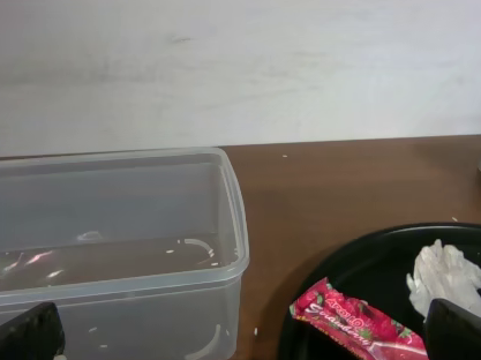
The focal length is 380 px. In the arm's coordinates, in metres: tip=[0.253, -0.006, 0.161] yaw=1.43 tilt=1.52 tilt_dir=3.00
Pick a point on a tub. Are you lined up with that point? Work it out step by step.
Tub: at (61, 257)
Where the gripper would land, going straight down: below the image
Gap right in the image ~ -0.189 m
Gap up in the image ~ 0.232 m
Image right, in the arm's axes = (cos(yaw), sin(yaw)) = (cos(1.43), sin(1.43)) = (0.140, 0.990)
Image up, in the arm's axes = (-sin(yaw), cos(yaw)) = (-0.990, 0.140)
Move = gap right * image right + gap up * image up = -0.189 * (0.140, 0.990) + 0.232 * (-0.990, 0.140) = (-0.256, -0.155) m
Goal = tip + move = (0.253, -0.006) + (-0.256, -0.155) = (-0.003, -0.161) m
Length of the move = sqrt((-0.256)**2 + (-0.155)**2) = 0.299 m
Lined up (within 0.02 m)? 0.299 >= 0.02, so no
